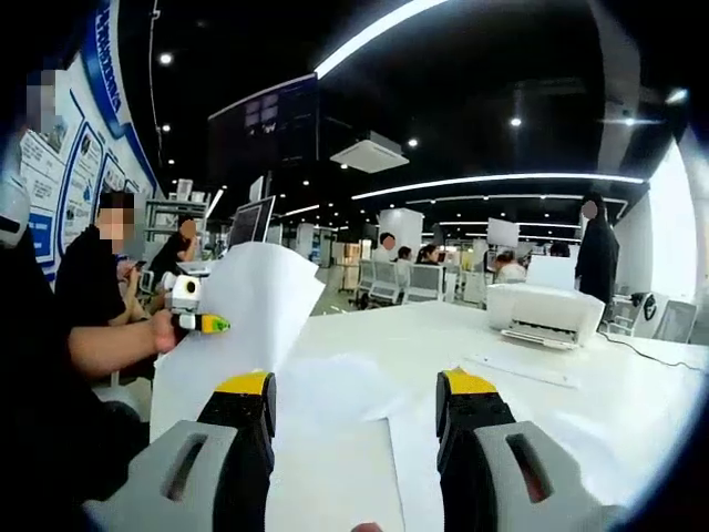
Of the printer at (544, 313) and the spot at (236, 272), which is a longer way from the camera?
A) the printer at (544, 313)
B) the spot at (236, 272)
A) the printer at (544, 313)
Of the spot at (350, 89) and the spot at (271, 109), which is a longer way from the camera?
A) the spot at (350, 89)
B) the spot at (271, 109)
A) the spot at (350, 89)
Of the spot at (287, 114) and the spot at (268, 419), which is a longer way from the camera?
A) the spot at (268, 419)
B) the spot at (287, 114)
B) the spot at (287, 114)
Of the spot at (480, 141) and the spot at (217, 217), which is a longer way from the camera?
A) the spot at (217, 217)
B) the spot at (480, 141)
A) the spot at (217, 217)
